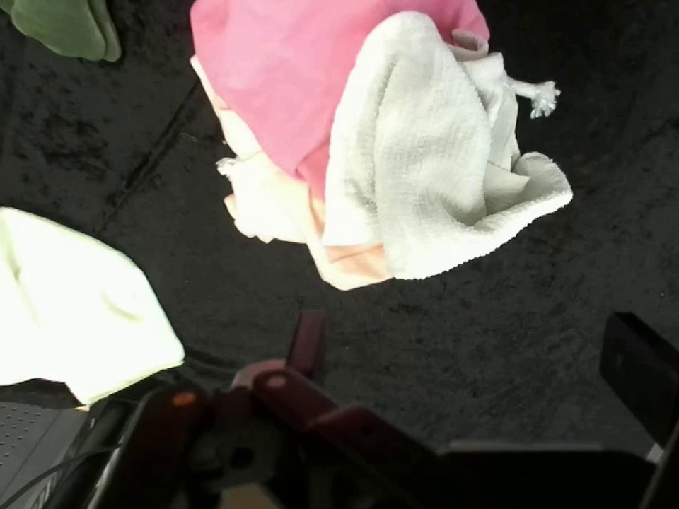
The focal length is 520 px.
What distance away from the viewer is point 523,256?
0.493 meters

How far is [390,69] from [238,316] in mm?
292

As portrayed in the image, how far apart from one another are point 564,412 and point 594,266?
18.1 cm

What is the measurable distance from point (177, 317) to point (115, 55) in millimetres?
241

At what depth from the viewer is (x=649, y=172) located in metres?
0.460

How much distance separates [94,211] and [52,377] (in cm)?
16.8

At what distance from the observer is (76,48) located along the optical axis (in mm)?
397

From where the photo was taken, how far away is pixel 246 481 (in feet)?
0.375

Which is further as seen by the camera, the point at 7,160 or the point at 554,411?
the point at 554,411

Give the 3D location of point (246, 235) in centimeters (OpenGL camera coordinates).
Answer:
(-8.0, 1.7, -45.4)

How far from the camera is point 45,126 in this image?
44.6 centimetres

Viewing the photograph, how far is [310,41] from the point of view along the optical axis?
340 millimetres

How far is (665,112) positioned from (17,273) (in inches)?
22.51

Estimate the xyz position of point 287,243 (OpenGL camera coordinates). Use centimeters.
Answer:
(-4.8, 1.0, -48.8)

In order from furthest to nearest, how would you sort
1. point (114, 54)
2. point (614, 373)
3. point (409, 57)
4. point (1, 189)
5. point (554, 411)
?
point (554, 411) > point (1, 189) > point (114, 54) > point (409, 57) > point (614, 373)

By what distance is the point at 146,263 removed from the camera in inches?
19.49

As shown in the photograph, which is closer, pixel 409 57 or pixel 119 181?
pixel 409 57

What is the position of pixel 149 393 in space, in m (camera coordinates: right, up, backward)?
(-0.187, -0.138, -0.524)

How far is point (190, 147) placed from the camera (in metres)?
0.452

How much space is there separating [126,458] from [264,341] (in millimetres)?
443

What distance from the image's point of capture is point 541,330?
525mm

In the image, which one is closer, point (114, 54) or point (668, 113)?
point (114, 54)

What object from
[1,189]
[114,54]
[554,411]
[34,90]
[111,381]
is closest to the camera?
[114,54]
